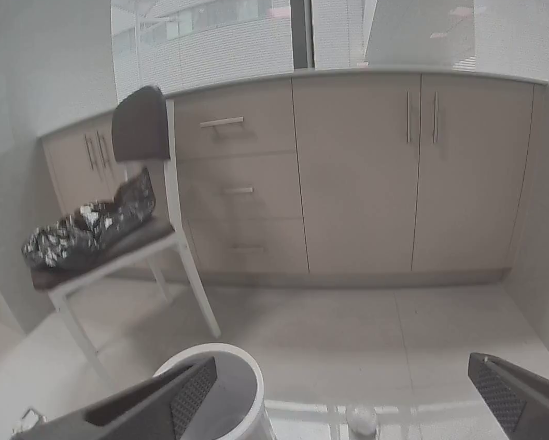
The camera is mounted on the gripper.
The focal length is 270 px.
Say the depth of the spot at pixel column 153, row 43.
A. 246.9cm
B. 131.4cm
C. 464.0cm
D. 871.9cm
B
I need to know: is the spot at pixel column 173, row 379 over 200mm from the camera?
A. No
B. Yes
A
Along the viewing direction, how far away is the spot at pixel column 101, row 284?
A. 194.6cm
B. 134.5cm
B
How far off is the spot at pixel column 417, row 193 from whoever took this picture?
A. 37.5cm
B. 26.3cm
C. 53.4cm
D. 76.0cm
D
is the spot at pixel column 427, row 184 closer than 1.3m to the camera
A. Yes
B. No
A
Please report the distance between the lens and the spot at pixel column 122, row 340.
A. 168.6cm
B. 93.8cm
B
